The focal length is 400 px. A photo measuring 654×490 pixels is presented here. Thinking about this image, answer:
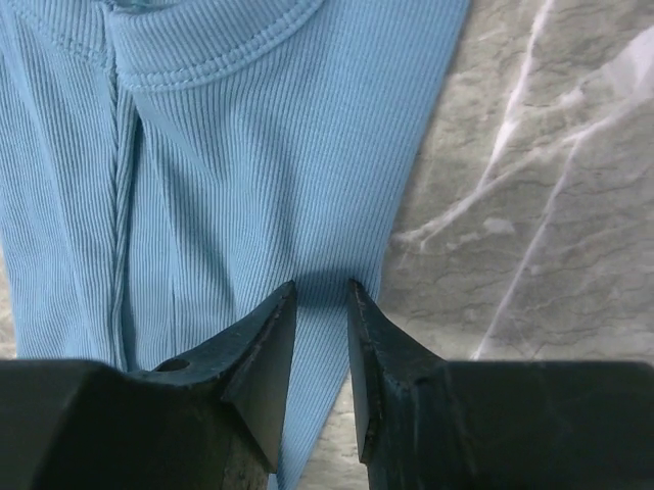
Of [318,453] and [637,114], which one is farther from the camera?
[318,453]

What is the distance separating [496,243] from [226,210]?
0.097 metres

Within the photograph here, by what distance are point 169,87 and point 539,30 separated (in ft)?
0.366

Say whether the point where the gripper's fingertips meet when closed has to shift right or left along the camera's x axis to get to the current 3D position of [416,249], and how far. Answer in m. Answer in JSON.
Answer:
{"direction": "right", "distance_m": 0.033}

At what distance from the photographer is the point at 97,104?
0.490 ft

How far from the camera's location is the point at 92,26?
136 mm

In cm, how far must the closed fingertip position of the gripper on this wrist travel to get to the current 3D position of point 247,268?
3.0

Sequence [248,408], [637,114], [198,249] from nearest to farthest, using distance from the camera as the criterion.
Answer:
[248,408]
[637,114]
[198,249]

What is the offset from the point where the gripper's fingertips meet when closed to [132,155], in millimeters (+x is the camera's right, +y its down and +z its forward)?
(-74, -53, 7)

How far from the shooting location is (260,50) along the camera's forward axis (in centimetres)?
12.2

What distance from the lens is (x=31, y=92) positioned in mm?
154

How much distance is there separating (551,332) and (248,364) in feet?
0.347

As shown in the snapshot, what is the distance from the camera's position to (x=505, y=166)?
0.118 meters

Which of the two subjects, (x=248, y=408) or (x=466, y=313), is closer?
(x=248, y=408)

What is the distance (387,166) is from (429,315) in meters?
0.057

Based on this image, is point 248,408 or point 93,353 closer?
point 248,408

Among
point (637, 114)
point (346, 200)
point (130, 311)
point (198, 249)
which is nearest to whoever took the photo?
point (637, 114)

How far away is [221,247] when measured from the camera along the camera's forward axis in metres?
0.160

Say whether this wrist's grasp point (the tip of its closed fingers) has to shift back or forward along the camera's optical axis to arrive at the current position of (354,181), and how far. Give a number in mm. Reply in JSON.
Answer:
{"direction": "back", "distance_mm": 18}

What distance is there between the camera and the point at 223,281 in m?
0.165

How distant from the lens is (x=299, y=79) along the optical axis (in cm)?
12.6

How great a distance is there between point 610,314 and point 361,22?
117mm

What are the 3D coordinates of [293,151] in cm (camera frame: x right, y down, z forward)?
(-1.4, -3.1, 13.6)

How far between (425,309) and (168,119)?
0.113m

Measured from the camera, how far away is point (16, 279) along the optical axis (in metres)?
0.203

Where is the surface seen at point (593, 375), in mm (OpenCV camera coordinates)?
(21, 11, 33)

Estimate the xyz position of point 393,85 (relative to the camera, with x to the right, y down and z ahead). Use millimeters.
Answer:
(17, -46, 116)
